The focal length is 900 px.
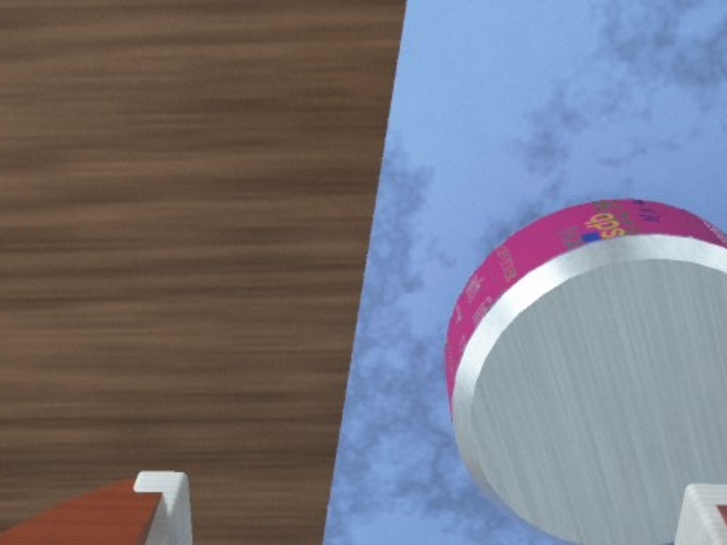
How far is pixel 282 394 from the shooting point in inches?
9.82

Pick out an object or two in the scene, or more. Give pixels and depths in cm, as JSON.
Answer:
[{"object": "can", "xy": [623, 371], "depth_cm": 20.4}]

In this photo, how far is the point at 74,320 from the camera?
242 mm

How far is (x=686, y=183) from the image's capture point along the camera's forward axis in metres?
0.224

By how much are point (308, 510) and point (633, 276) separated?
0.123 m

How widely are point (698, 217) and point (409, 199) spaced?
0.071 metres

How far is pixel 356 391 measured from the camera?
247mm

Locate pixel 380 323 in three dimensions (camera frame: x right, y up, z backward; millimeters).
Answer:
(5, -13, -239)

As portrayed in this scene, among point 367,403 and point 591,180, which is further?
point 367,403

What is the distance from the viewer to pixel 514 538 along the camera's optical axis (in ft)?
0.868

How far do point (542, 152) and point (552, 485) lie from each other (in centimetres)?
8.1

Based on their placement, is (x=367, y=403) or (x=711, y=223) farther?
(x=367, y=403)

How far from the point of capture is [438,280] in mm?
234

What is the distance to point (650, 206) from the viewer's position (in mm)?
216

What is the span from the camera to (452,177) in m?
0.224

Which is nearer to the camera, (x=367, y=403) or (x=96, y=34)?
(x=96, y=34)

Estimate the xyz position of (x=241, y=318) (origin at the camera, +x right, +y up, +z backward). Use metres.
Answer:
(-0.032, -0.012, -0.241)

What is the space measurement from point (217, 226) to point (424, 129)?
0.058 meters
